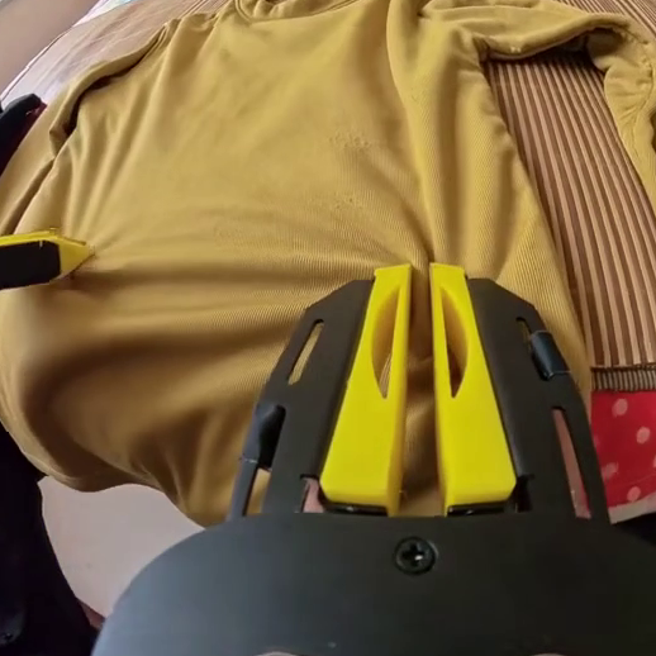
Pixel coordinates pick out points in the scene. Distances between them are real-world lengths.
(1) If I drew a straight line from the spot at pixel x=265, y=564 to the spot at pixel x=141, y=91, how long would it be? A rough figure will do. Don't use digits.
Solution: Forty-four centimetres.
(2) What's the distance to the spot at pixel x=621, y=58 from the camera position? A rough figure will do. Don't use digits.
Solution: Seventeen centimetres.
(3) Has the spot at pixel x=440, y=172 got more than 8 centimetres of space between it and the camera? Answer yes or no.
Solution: Yes.
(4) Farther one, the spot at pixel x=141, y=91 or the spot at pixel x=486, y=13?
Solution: The spot at pixel x=141, y=91.
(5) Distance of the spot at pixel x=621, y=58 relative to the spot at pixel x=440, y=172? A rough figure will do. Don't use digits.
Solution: Twenty-two centimetres.
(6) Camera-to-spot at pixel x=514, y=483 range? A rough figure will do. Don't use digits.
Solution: Six centimetres.
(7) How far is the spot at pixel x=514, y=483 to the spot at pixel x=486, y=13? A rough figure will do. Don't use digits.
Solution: Thirty-eight centimetres.
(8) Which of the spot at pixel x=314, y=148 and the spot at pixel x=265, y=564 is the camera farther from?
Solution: The spot at pixel x=314, y=148.
